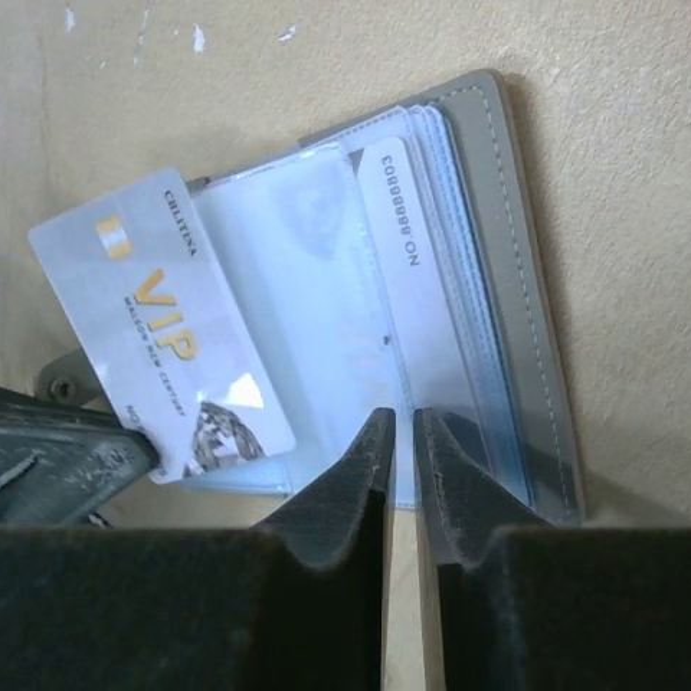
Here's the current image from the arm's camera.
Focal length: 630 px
**With the photo rotated by two full turns, is the white card @ (412, 216) to the left or right of the silver card @ (161, 346)?
[a] left
[b] right**
[b] right

**Sharing only one half of the picture, right or left, which half would mostly show the silver card @ (161, 346)?
[a] right
[b] left**
[b] left

**Suppose a robot must pull the card holder @ (516, 261), not push it, so it ends up further off-centre in the image. Which side of the card holder @ (516, 261) should the gripper hold, left or right?
[a] left
[b] right**
[b] right

